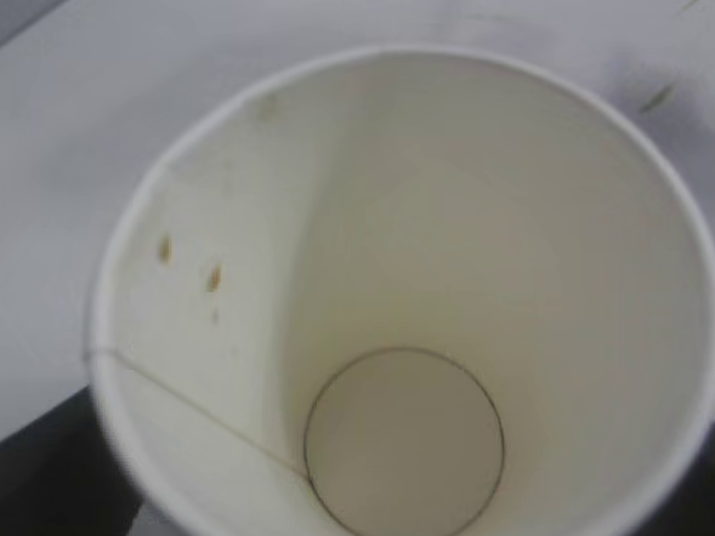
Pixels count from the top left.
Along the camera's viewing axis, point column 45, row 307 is 242 millimeters out.
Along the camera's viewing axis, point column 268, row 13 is 299 millimeters out.
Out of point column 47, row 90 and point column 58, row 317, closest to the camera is point column 58, row 317.
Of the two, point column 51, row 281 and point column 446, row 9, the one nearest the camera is point column 51, row 281.
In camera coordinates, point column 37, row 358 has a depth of 235 millimeters.
